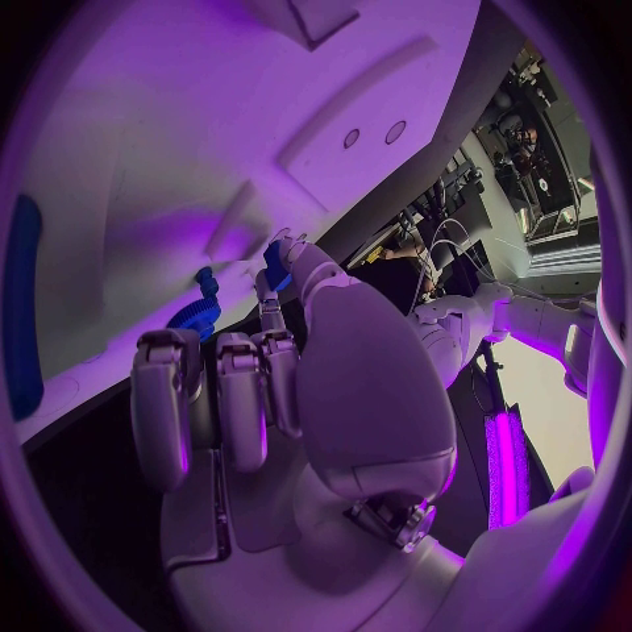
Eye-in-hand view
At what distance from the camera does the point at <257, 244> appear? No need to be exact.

128 mm

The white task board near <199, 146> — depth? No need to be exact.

49 mm

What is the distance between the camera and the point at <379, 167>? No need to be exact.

147 mm

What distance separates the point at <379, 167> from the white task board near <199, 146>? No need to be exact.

164 mm

